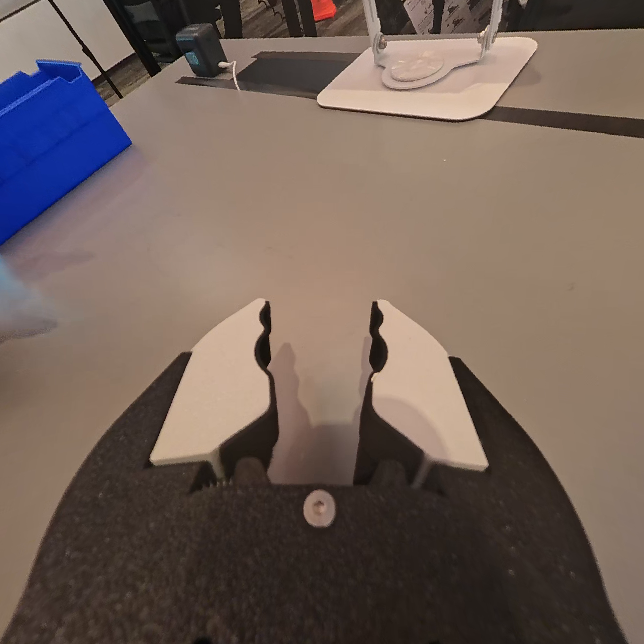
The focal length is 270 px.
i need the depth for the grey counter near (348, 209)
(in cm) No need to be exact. 26 cm.
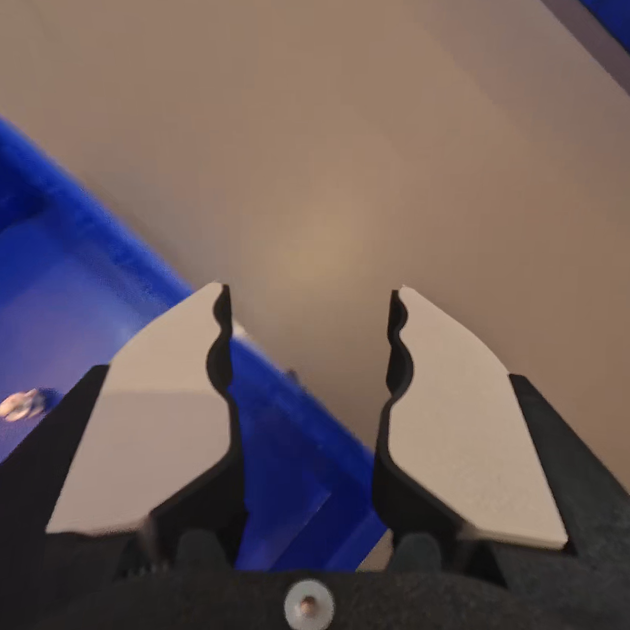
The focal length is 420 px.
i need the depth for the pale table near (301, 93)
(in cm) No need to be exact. 29 cm.
